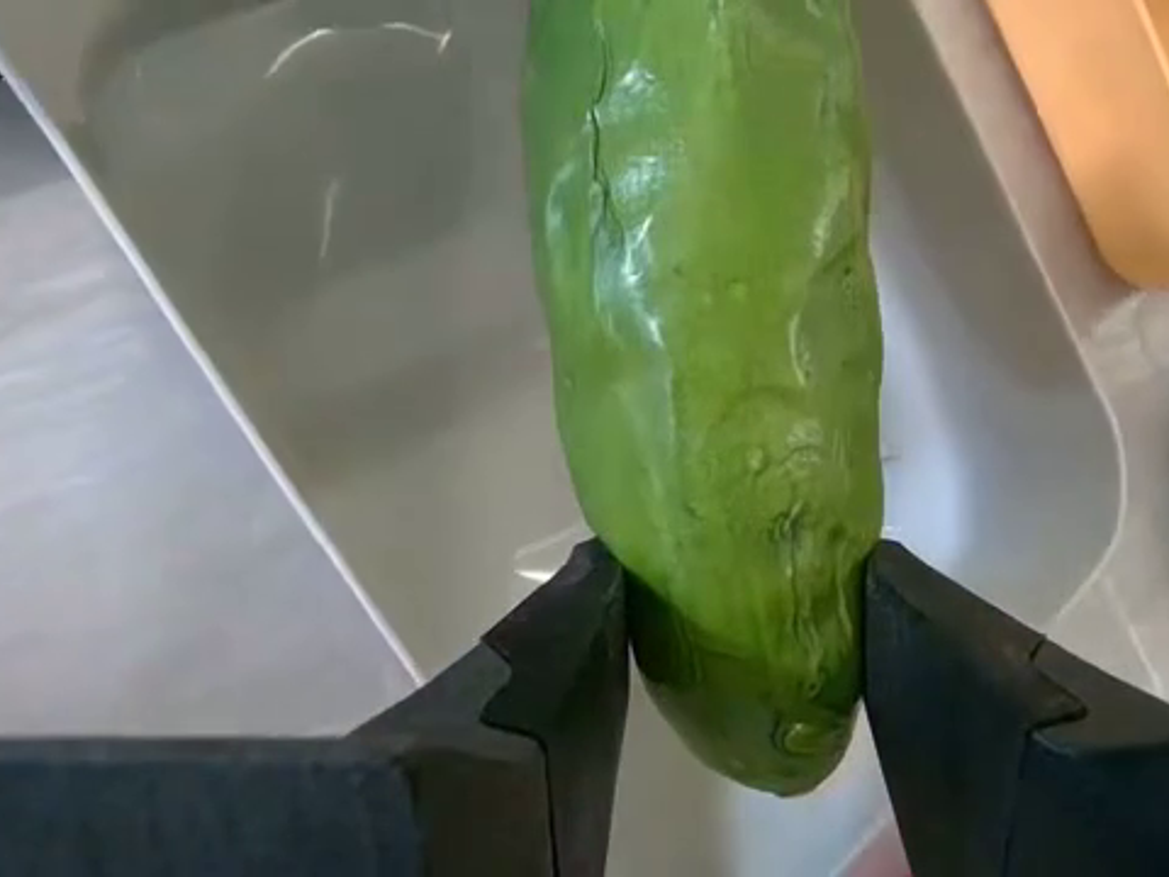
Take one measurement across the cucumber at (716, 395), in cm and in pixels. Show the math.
Actual span: about 3.8 cm
Endpoints: (556, 404), (879, 386)
Apparent span = sqrt((879 - 556)^2 + (404 - 386)^2) = 324 px
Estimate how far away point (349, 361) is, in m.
0.162
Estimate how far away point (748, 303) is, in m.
0.083
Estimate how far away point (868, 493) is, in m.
0.091
